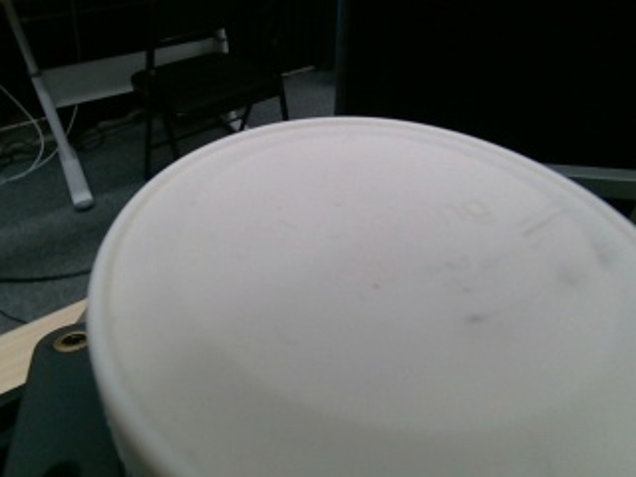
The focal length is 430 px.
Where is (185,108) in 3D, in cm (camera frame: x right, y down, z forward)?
(-45.0, -44.3, 144.0)

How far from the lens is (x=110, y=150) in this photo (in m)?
2.104

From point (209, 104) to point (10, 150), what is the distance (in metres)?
1.298

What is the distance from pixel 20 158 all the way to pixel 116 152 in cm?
45.6

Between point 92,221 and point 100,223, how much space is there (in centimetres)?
3.7

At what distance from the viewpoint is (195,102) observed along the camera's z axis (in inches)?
57.57

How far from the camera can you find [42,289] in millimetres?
1356

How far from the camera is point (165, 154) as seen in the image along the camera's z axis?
2040 mm

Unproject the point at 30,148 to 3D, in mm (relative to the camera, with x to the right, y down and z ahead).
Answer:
(-1458, -460, 2093)

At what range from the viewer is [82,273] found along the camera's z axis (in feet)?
4.656

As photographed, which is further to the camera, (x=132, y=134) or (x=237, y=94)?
(x=132, y=134)

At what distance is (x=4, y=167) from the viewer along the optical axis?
6.386 feet

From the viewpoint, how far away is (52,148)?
6.918ft

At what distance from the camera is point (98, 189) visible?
1815mm

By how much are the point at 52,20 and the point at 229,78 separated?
868 mm

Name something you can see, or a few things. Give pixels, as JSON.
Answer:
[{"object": "white lid", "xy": [388, 299]}]
